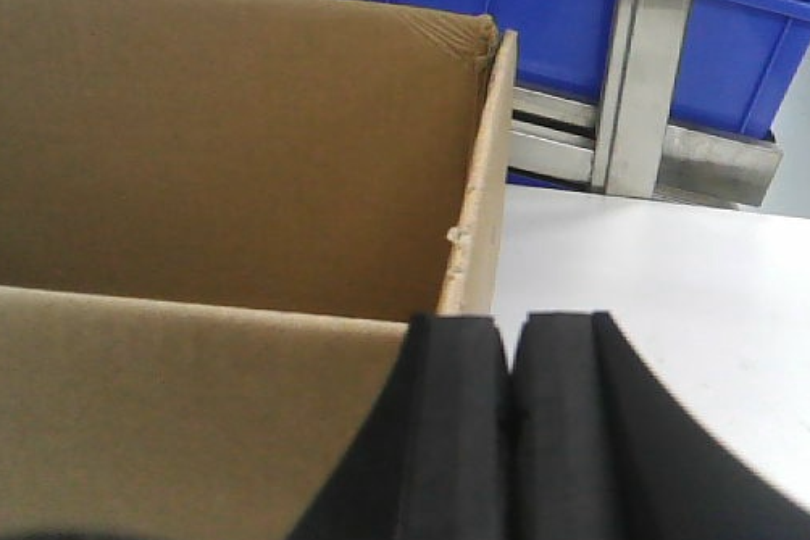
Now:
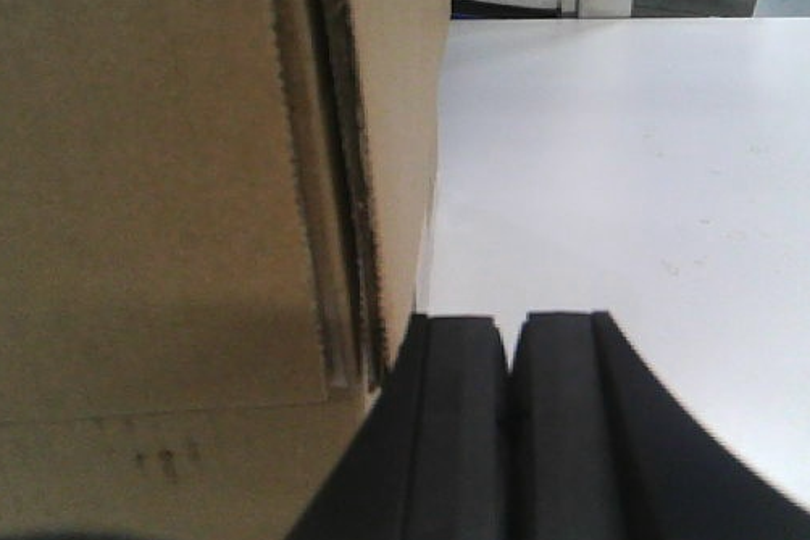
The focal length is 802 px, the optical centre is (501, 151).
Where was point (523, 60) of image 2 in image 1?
[552, 235]
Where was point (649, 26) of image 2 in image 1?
[666, 212]
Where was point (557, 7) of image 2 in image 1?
[588, 181]
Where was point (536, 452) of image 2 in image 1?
on the gripper
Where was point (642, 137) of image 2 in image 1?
[648, 338]
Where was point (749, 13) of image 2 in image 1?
[760, 200]
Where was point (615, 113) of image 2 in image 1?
[627, 307]
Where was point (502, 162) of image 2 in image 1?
hidden
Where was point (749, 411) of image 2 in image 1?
out of view
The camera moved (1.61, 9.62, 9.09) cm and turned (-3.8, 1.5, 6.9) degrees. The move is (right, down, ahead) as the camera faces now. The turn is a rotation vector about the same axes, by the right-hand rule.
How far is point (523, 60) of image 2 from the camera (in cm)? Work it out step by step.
Match in image 1: (552, 235)
Lens distortion: small
Corrected for the turn = (552, 235) rotated by (3.8, -1.5, -6.9) degrees = (537, 176)
Parallax in y = 176 - 60 = 116 px
Pixels from centre = 176 - 151 = 25 px
Depth = (focal length × move down - pixels from centre × move ahead) / parallax = (802 × 9.62 - 25 × 9.09) / 116 = (7715.24 - 227.25) / 116 = 7487.99 / 116 = 64.6 cm
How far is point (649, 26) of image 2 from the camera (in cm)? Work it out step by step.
Match in image 1: (666, 212)
Lens distortion: small
Corrected for the turn = (666, 212) rotated by (3.8, -1.5, -6.9) degrees = (647, 140)
Parallax in y = 140 - 26 = 114 px
Pixels from centre = 140 - 151 = -11 px
Depth = (focal length × move down - pixels from centre × move ahead) / parallax = (802 × 9.62 - (-11) × 9.09) / 114 = (7715.24 - (-99.99)) / 114 = 7815.23 / 114 = 68.6 cm
